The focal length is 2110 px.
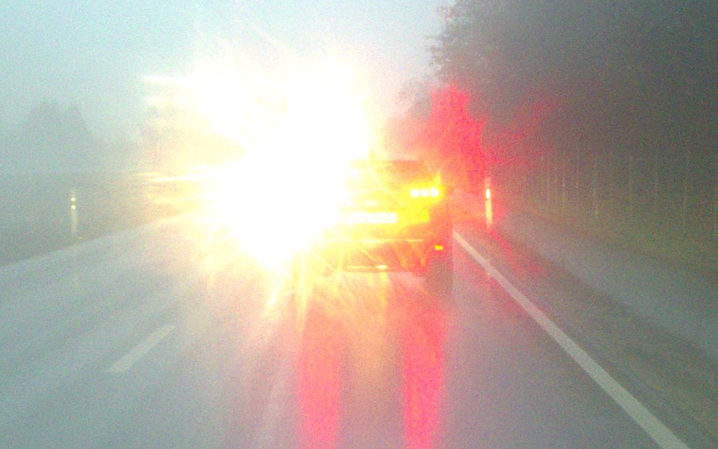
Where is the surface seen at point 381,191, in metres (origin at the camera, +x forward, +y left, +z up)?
(21.73, -0.23, 0.34)

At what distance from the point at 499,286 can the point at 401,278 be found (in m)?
1.01

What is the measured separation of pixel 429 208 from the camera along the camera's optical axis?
71.3ft

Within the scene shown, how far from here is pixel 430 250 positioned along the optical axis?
2165 cm

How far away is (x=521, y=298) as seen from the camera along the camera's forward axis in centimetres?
2177

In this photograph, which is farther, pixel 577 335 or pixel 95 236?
pixel 95 236

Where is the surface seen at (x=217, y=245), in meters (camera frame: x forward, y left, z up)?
(21.71, 1.45, -0.21)

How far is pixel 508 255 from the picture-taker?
21795 mm

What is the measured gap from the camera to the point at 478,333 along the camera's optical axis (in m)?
21.7

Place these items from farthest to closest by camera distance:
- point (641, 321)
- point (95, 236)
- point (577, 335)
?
point (95, 236) > point (641, 321) > point (577, 335)

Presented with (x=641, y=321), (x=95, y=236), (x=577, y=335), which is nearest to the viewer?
(x=577, y=335)

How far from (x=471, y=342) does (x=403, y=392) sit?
0.87 metres

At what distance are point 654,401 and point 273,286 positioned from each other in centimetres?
936

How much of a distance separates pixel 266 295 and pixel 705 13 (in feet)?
58.8

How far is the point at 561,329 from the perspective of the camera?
63.6 ft

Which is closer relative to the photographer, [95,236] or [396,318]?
[396,318]

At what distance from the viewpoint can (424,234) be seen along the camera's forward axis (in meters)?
21.7

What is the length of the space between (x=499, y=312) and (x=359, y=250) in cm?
157

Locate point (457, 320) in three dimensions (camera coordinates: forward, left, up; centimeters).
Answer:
(2177, -102, -98)

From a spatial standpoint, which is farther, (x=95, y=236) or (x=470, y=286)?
(x=95, y=236)

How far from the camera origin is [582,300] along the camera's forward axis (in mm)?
23319

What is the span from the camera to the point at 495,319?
2175 cm

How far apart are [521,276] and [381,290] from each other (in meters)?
1.47
